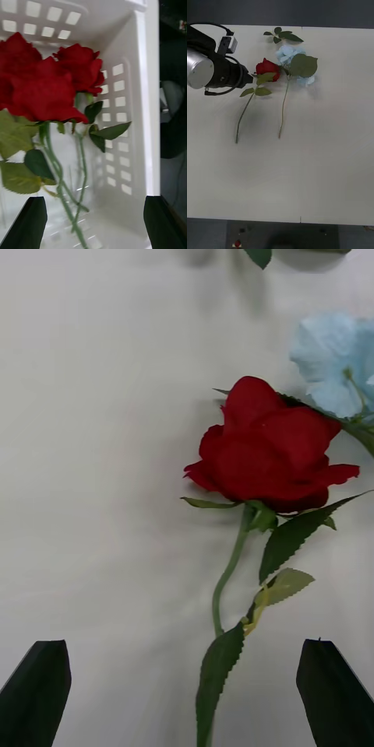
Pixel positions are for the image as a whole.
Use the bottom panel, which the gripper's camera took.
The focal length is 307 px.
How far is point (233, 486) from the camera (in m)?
0.162
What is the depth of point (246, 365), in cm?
22.3
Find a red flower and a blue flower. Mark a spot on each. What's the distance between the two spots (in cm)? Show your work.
Red flower: pixel (265, 451), depth ≈ 15.3 cm
Blue flower: pixel (335, 359), depth ≈ 16.6 cm
Offset in the image plane ≈ 6.8 cm
Depth offset = 16.6 - 15.3 = 1.3 cm
Distance = sqrt(offset in the image plane^2 + depth offset^2) = sqrt(6.8^2 + 1.3^2) = 6.9 cm
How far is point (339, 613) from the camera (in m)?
0.218
